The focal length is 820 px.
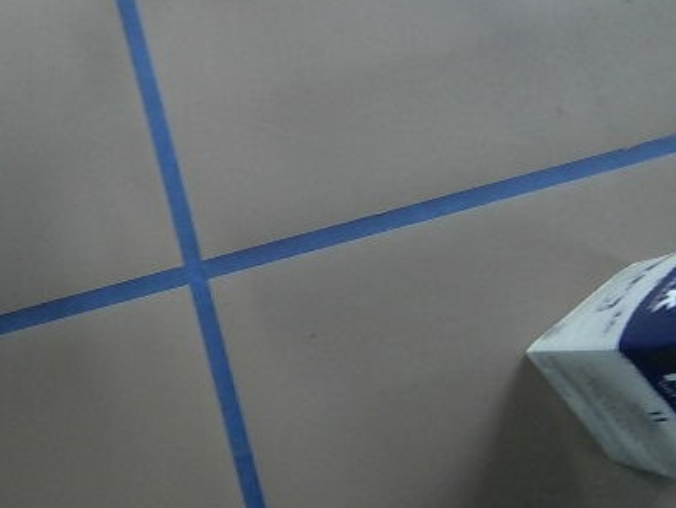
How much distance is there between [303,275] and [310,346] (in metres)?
0.036

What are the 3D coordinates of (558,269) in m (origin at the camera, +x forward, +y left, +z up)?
(0.429, -0.113, -0.008)

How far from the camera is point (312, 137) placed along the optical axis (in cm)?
42.6

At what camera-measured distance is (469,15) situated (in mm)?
440

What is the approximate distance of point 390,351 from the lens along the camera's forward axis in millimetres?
417

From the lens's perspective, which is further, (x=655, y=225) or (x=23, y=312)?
(x=655, y=225)

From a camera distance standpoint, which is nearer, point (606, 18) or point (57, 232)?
point (57, 232)

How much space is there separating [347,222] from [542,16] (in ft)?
0.497

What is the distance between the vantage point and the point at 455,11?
43.9 cm

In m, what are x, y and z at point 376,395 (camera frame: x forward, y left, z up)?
(0.414, -0.019, -0.071)

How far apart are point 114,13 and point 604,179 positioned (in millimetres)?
270

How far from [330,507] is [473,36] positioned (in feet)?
0.830

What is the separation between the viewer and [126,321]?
40.8cm

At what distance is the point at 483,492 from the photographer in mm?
414

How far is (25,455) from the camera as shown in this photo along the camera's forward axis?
1.303ft

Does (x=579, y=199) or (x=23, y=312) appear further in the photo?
(x=579, y=199)

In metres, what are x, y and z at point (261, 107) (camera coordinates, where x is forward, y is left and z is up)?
(0.425, 0.040, 0.076)

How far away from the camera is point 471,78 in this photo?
436mm

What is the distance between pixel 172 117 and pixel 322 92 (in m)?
0.079

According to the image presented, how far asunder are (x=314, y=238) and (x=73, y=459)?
16.2 centimetres

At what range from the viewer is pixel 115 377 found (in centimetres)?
40.5
